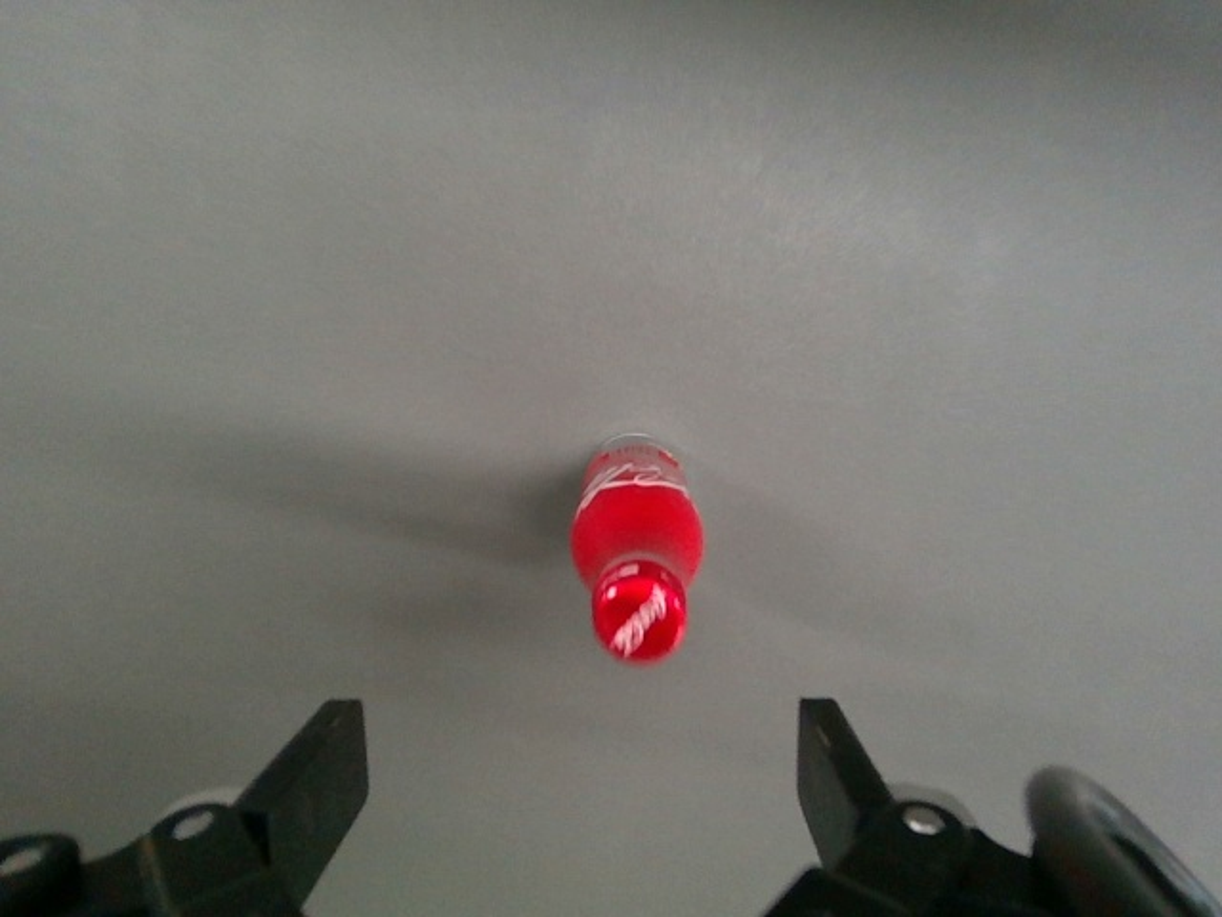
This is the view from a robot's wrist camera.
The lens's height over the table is 37.5cm.
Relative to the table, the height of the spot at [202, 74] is 0.0cm.
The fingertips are 23.1cm off the table.
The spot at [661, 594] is 18.7cm above the table.
